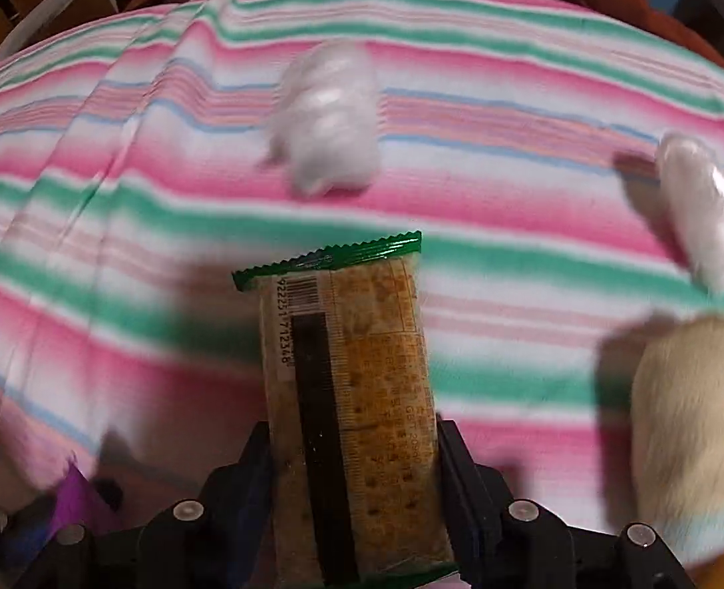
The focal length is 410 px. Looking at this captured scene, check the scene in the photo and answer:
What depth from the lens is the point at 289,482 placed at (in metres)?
0.099

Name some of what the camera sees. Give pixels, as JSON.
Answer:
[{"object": "beige roll", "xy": [701, 425]}]

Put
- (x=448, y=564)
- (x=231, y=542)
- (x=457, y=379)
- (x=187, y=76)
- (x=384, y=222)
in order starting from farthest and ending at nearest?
1. (x=187, y=76)
2. (x=384, y=222)
3. (x=457, y=379)
4. (x=448, y=564)
5. (x=231, y=542)

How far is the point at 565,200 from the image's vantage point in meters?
0.149

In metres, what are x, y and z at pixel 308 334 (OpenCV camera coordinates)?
(-0.015, 0.011, 0.113)

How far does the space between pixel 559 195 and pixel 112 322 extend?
18.2 centimetres

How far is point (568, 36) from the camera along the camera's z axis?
0.190 m

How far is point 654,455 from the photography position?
3.65 inches

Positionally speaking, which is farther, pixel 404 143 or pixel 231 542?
pixel 404 143

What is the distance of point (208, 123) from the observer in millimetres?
178

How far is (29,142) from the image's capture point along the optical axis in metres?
0.205

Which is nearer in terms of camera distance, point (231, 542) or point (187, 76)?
point (231, 542)

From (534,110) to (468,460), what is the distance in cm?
15.9

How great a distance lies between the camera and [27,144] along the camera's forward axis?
0.204m

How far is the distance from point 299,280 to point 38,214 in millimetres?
158

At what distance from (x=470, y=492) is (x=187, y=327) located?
0.360ft

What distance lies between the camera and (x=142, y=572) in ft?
0.167

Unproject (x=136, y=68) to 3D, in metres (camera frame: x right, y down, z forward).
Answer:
(-0.142, -0.148, 0.204)
